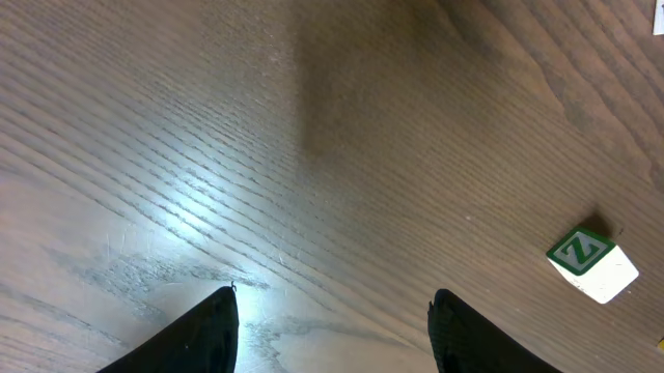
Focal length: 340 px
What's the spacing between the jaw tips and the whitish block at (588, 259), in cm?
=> Around 19.4cm
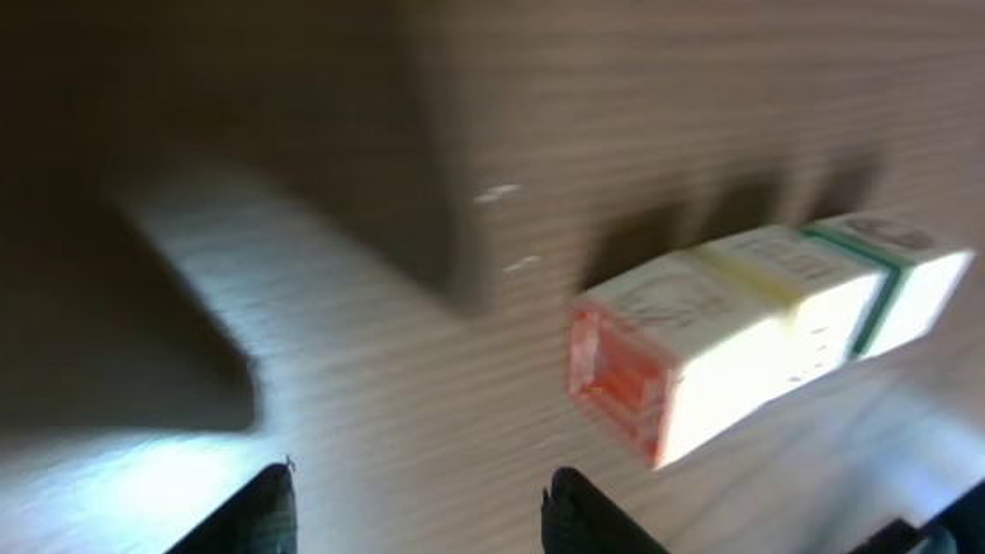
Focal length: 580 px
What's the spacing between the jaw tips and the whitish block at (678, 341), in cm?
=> Around 5.9cm
